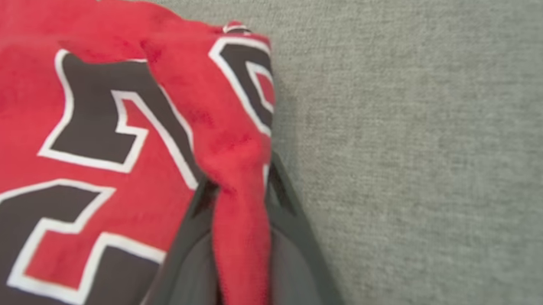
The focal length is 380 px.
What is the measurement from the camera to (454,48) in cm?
11.4

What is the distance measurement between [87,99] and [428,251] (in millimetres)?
102

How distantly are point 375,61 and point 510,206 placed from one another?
0.053 m

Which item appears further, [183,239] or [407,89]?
[407,89]

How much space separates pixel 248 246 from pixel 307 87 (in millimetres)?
64

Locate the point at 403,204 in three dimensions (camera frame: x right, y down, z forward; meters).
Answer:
(0.032, 0.012, 0.096)

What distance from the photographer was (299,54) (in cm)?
12.7

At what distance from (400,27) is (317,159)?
5.3 centimetres

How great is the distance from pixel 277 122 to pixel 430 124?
4.2cm

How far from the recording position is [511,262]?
0.085 metres

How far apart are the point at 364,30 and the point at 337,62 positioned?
1.6cm

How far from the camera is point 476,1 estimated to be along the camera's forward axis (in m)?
0.121

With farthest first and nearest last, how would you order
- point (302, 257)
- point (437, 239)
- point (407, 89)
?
point (407, 89) → point (437, 239) → point (302, 257)

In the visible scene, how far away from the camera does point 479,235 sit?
0.292 ft

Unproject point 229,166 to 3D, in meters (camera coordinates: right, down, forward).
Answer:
(-0.009, 0.003, 0.077)

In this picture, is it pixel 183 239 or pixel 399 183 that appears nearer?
pixel 183 239

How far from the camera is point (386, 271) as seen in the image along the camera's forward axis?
90 mm

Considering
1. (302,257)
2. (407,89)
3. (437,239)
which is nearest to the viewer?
(302,257)

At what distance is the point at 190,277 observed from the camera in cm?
6.6

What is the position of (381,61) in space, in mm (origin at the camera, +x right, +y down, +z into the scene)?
(33, -28, 118)

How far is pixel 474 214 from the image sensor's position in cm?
9.1

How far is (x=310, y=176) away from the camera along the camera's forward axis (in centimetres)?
10.5

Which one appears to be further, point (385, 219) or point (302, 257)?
point (385, 219)
